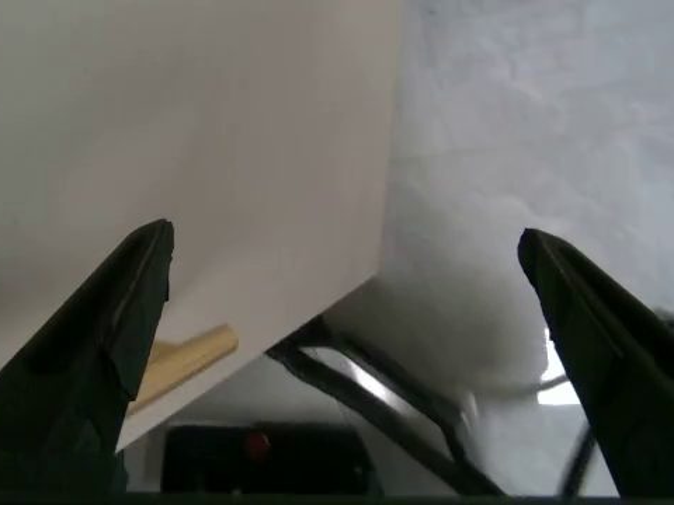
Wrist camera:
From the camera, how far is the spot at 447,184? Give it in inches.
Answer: 27.0 in
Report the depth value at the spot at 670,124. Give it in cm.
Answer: 60.8 cm
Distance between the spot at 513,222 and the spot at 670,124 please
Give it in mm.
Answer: 223 mm
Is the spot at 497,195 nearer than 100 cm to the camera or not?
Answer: yep
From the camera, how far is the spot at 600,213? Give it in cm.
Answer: 64.6 cm
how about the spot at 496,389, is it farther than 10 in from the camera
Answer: yep
